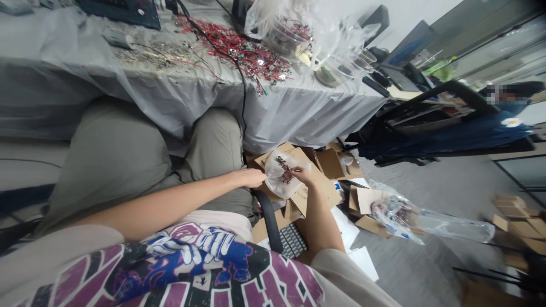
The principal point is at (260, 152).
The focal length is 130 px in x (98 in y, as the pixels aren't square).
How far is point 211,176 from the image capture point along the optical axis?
1.185 ft

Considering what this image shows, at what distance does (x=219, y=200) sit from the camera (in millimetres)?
345

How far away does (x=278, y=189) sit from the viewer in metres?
0.680

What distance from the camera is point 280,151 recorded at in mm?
836

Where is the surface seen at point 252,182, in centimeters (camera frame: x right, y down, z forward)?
(-2.3, 10.9, 37.2)

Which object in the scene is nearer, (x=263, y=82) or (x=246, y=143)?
(x=263, y=82)

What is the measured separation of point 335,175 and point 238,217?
95.0cm

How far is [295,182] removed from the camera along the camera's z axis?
72.0 centimetres

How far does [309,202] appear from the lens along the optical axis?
0.482 m

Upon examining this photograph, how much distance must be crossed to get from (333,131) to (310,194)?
555 mm

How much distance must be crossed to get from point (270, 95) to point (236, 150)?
0.238 m

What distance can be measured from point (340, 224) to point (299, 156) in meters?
0.833

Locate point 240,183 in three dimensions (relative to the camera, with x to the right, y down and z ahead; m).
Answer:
(-0.055, 0.105, 0.348)

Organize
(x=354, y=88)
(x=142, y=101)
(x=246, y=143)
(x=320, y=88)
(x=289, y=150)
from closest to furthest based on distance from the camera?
(x=142, y=101)
(x=320, y=88)
(x=354, y=88)
(x=246, y=143)
(x=289, y=150)

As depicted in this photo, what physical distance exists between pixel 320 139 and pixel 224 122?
2.208 ft

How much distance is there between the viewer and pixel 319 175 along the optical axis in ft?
2.798

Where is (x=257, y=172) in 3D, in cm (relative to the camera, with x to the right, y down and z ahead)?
(-1.1, 8.3, 42.9)

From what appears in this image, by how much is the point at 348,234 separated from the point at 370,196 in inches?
17.71

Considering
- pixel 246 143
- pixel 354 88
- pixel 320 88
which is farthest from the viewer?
pixel 246 143

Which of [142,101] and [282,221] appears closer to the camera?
[142,101]

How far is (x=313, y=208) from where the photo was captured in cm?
44.3

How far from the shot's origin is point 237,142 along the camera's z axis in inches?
18.10

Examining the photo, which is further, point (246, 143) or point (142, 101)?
point (246, 143)
